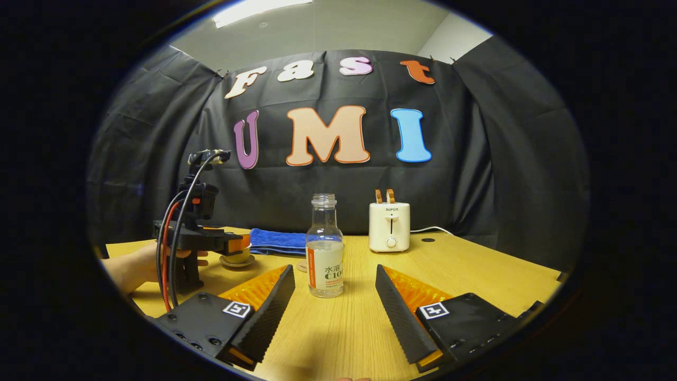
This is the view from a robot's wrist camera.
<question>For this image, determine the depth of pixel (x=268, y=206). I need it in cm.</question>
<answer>76.2 centimetres.</answer>
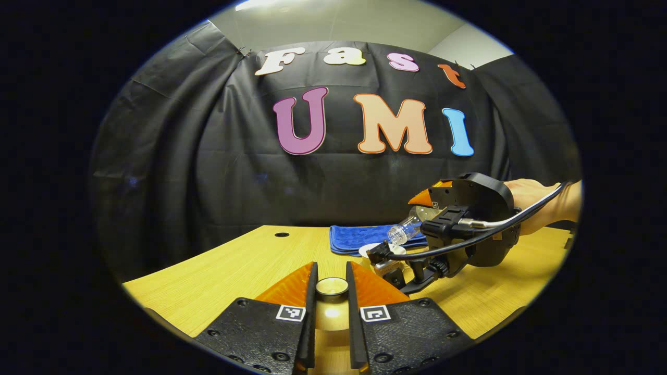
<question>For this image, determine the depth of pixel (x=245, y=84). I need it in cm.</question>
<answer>63.1 centimetres.</answer>
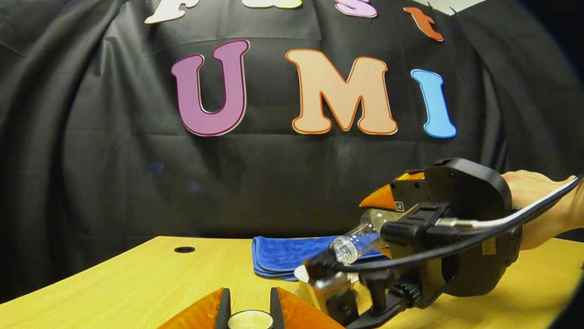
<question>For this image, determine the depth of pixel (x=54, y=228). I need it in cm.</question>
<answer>37.8 centimetres.</answer>
